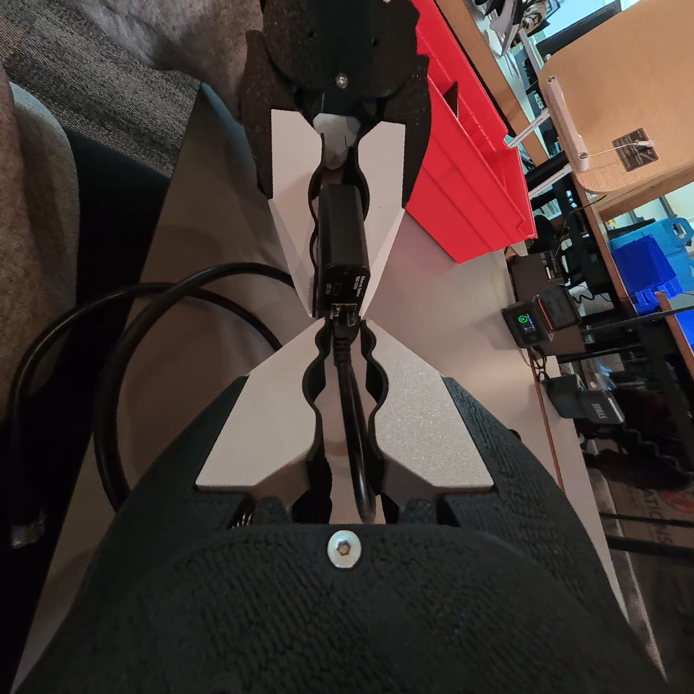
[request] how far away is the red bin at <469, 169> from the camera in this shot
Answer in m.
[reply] 0.308 meters
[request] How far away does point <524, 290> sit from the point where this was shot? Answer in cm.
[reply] 66.9 centimeters
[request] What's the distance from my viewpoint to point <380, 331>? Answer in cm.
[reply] 12.0 centimeters
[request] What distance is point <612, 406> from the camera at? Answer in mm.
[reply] 471 millimeters
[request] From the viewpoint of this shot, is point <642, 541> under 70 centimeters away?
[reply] no
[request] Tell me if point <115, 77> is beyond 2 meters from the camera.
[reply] no
